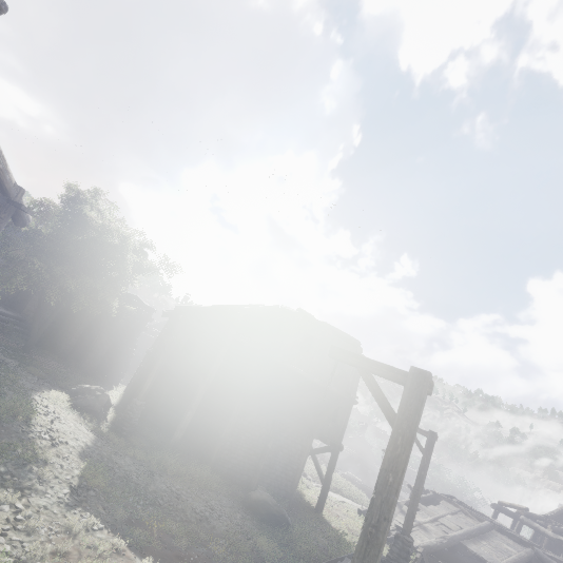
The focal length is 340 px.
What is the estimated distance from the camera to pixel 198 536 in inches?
465

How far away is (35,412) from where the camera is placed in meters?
12.1

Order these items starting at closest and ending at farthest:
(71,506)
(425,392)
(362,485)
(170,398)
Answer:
(425,392)
(71,506)
(170,398)
(362,485)

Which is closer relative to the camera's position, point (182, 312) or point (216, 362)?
point (216, 362)

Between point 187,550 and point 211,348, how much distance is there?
38.5 ft

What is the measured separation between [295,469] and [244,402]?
5.02 metres

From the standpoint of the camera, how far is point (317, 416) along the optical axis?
20408 mm

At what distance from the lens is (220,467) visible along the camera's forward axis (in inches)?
714

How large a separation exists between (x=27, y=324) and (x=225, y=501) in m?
21.4

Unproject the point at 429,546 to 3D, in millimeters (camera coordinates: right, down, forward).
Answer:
(8342, 15074, 20620)

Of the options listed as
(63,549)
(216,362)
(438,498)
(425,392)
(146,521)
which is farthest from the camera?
(438,498)

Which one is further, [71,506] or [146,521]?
[146,521]

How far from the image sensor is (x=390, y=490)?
4.58 m

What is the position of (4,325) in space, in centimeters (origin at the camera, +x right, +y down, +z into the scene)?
(-1962, 304, 2284)

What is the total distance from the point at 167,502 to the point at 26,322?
21.1 meters

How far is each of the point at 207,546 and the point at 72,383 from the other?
13148mm

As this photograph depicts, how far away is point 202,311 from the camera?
21193 mm

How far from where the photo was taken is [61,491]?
978 centimetres

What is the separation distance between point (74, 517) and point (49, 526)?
0.69m

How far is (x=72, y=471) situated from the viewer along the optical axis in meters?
11.0

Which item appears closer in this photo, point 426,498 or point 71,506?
point 71,506

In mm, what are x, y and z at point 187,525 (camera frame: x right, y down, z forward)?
(-3376, 8525, 12101)

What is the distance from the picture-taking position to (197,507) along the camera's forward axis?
1336 centimetres
